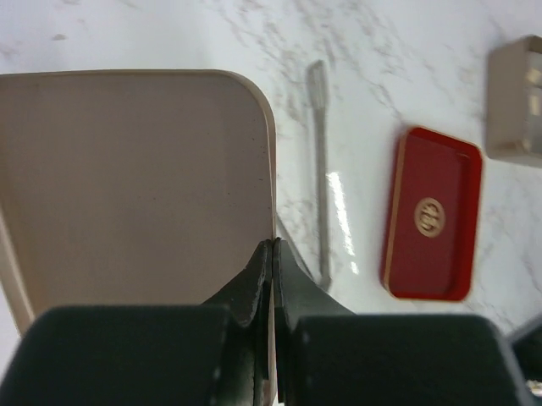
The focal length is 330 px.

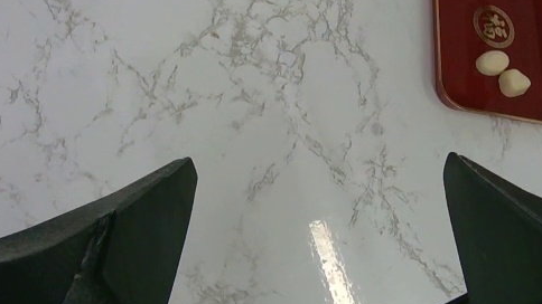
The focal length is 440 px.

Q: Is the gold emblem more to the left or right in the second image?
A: right
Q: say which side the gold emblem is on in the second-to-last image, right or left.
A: right
